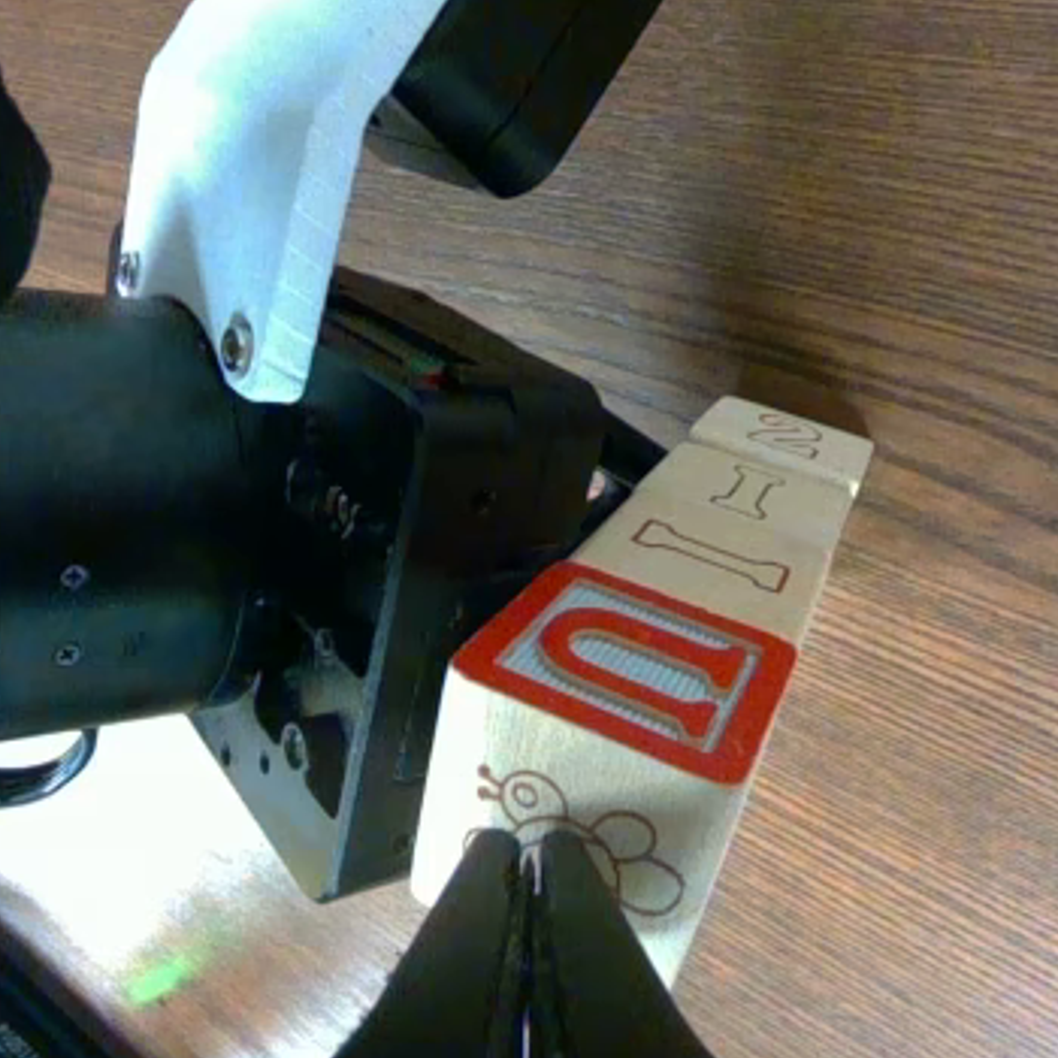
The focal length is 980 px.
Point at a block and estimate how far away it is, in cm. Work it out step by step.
Pixel: (745, 430)
Endpoints: (706, 415), (866, 471)
Size in the image = √((866 - 706)² + (471 - 415)²) = 170 px
True size ≈ 2.9 cm
Depth = focal length × true size / size in the image = 980 × 2.9 / 170 = 16.7 cm
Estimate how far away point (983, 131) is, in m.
0.169
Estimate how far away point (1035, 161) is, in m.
0.166
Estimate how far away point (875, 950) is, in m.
0.207
